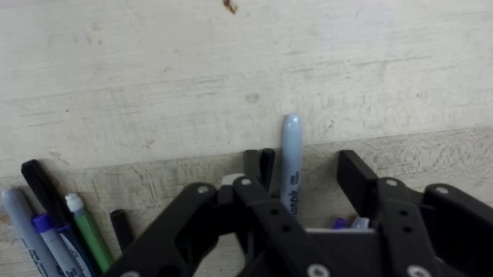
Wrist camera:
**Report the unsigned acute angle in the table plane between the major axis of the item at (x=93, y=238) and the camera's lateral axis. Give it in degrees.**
about 74°

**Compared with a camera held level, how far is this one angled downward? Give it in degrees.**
about 71°

